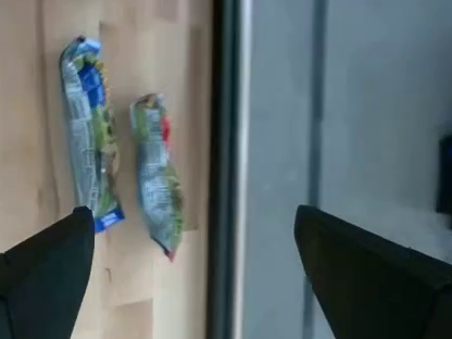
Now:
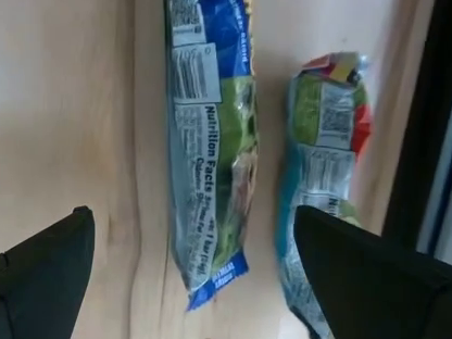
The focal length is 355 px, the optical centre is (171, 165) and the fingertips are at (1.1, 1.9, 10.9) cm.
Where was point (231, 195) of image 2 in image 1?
[103, 166]
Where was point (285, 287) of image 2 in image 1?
[147, 225]
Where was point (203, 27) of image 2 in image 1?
[80, 84]
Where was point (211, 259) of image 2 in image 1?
[96, 202]
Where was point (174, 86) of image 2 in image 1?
[68, 112]
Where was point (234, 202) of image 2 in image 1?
[105, 170]
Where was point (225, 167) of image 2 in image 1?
[97, 152]
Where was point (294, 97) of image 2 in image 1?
[133, 116]
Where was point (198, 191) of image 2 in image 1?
[86, 167]
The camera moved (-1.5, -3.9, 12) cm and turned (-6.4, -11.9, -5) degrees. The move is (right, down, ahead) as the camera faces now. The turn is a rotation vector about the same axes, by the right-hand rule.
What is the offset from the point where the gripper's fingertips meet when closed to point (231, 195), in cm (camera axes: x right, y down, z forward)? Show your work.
Match in image 1: (103, 166)
Lens distortion: small
With the camera's turn undone = (103, 166) rotated by (6.4, 11.9, 5) degrees = (179, 124)
Parallax in y = 124 - 195 = -71 px
Pixels from centre = 124 - 165 = -41 px
Depth = (focal length · move down - pixels from centre · move ahead) / parallax = (355 · (-3.9) - (-41) · 12) / (-71) = (-1384.5 - (-492)) / (-71) = -892.5 / (-71) = 12.6 cm
Right of the camera = (x - centre x) · depth / focal length = (231 - 171) · 12.6 / 355 = 2.1 cm
Down from the camera = (y - centre y) · depth / focal length = (195 - 165) · 12.6 / 355 = 1.1 cm
Offset = (right, down, depth) - fingertips = (2.1, 1.1, 12.6) - (1.1, 1.9, 10.9) = (1.0, -0.8, 1.7) cm
Would closing now pinch that exact spot? no
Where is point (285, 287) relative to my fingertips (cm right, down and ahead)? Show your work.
Match in image 1: (147, 225)
Lens distortion: small
With the camera's turn undone = (147, 225) rotated by (6.4, 11.9, 5) degrees = (218, 186)
Parallax in y = 186 - 287 = -101 px
Pixels from centre = 186 - 165 = 21 px
Depth = (focal length · move down - pixels from centre · move ahead) / parallax = (355 · (-3.9) - 21 · 12) / (-101) = (-1384.5 - 252) / (-101) = -1636.5 / (-101) = 16.2 cm
Right of the camera = (x - centre x) · depth / focal length = (285 - 171) · 16.2 / 355 = 5.2 cm
Down from the camera = (y - centre y) · depth / focal length = (287 - 165) · 16.2 / 355 = 5.6 cm
Offset = (right, down, depth) - fingertips = (5.2, 5.6, 16.2) - (1.1, 1.9, 10.9) = (4.1, 3.7, 5.3) cm
Would closing now pinch that exact spot? no
